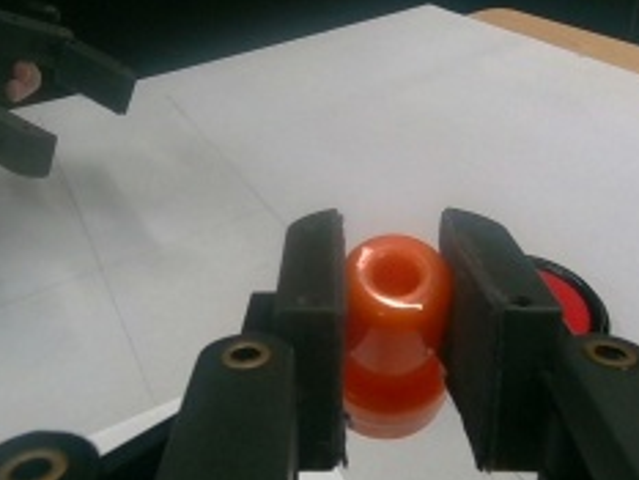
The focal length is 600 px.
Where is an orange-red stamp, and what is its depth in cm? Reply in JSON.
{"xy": [393, 308], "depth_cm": 9.1}
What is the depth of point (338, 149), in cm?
37.4
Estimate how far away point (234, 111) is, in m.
0.43
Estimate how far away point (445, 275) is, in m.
0.09
